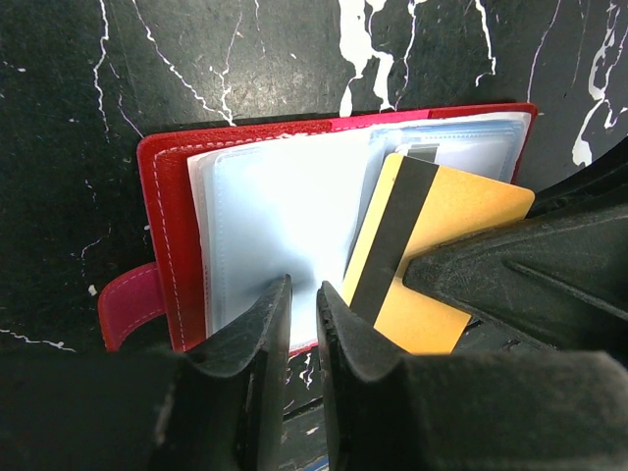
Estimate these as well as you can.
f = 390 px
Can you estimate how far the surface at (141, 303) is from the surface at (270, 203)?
2.1 inches

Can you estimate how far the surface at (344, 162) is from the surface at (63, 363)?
4.3 inches

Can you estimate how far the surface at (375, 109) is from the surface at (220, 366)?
4.0 inches

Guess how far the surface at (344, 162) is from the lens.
5.2 inches

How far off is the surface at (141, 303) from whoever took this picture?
4.9 inches

